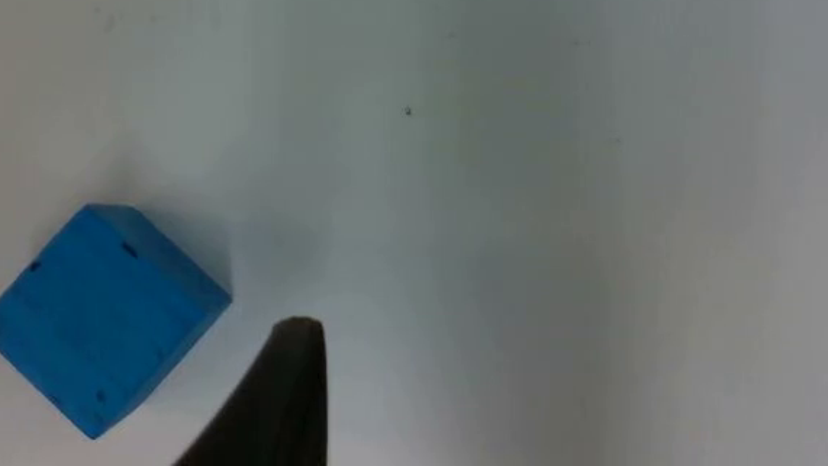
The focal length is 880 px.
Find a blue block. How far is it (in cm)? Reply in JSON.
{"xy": [110, 305], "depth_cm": 26.3}
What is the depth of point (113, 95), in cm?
31.8
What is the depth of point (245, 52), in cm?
31.8
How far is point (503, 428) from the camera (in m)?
0.299
